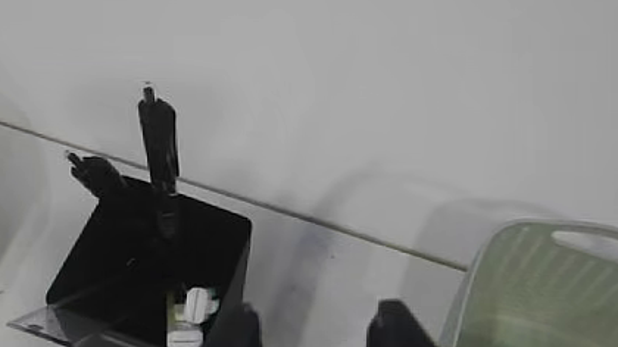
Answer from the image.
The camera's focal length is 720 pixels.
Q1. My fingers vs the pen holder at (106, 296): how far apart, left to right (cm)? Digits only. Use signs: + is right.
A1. -9.6

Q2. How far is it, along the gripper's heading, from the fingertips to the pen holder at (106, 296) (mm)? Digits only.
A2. 199

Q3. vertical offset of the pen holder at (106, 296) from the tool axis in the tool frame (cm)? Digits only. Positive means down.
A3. 12.8

